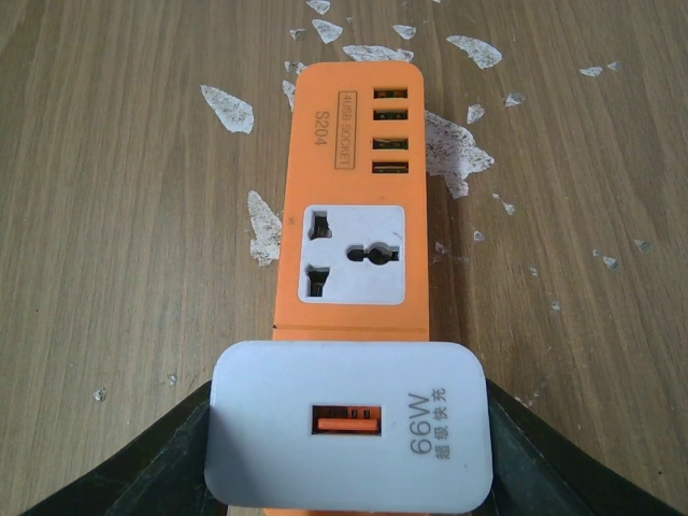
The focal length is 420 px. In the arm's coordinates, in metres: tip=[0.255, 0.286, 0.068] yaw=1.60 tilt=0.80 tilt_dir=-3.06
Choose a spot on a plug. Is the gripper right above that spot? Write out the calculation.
Plug: pixel (295, 441)
Spot straight below the gripper: (347, 404)
Error right in the picture ≈ -0.008 m
Error up in the picture ≈ -0.006 m
Picture right, in the arm's axes = (cos(yaw), sin(yaw)) = (cos(1.60), sin(1.60)) = (-0.029, 1.000)
Picture up, in the arm's axes = (-sin(yaw), cos(yaw)) = (-1.000, -0.029)
Move = error right × picture right + error up × picture up = -0.008 × (-0.029, 1.000) + (-0.006) × (-1.000, -0.029) = (0.006, -0.008) m
Target = tip + move = (0.255, 0.286) + (0.006, -0.008) = (0.261, 0.278) m
Distance to move = √(0.006² + (-0.008)²) = 0.010 m
Lined up (within 0.02 m)? 0.010 < 0.02, so yes
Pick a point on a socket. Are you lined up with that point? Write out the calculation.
Socket: pixel (355, 266)
Spot straight below the gripper: (347, 404)
Error right in the picture ≈ 0.001 m
Error up in the picture ≈ 0.042 m
Picture right, in the arm's axes = (cos(yaw), sin(yaw)) = (cos(1.60), sin(1.60)) = (-0.029, 1.000)
Picture up, in the arm's axes = (-sin(yaw), cos(yaw)) = (-1.000, -0.029)
Move = error right × picture right + error up × picture up = 0.001 × (-0.029, 1.000) + 0.042 × (-1.000, -0.029) = (-0.042, 0.000) m
Target = tip + move = (0.255, 0.286) + (-0.042, 0.000) = (0.213, 0.286) m
Distance to move = √((-0.042)² + 0.000²) = 0.042 m
Lined up (within 0.02 m)? 0.042 ≥ 0.02, so no
